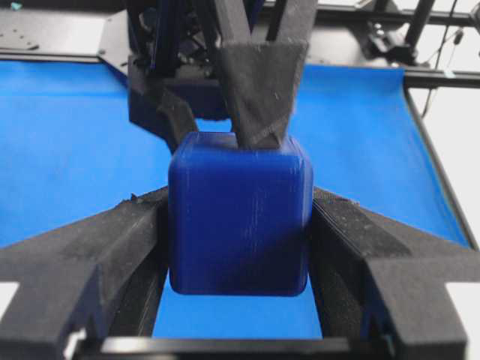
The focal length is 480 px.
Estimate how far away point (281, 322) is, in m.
0.411
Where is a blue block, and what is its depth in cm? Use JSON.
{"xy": [241, 202], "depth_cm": 12.5}
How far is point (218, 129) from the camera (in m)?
0.559
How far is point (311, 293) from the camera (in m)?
0.432
